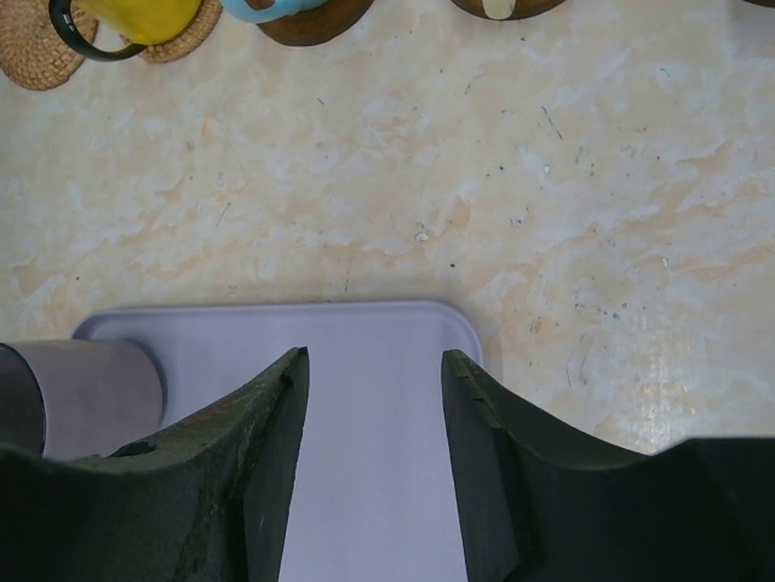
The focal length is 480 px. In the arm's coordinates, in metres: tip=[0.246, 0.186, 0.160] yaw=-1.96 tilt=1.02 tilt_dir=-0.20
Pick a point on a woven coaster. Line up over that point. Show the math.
Woven coaster: pixel (36, 60)
Where the gripper would land: (448, 356)
Error right in the picture ≈ -0.337 m
Error up in the picture ≈ 0.238 m
Picture right, in the arm's axes = (cos(yaw), sin(yaw)) = (cos(-1.96), sin(-1.96)) = (-0.379, -0.925)
Picture up, in the arm's axes = (-sin(yaw), cos(yaw)) = (0.925, -0.379)
Move = error right · picture right + error up · picture up = -0.337 · (-0.379, -0.925) + 0.238 · (0.925, -0.379) = (0.348, 0.222) m
Target = tip + move = (0.246, 0.186) + (0.348, 0.222) = (0.594, 0.408) m
Length of the move = √(0.348² + 0.222²) = 0.413 m
Already lined up (within 0.02 m)? 0.413 ≥ 0.02, so no
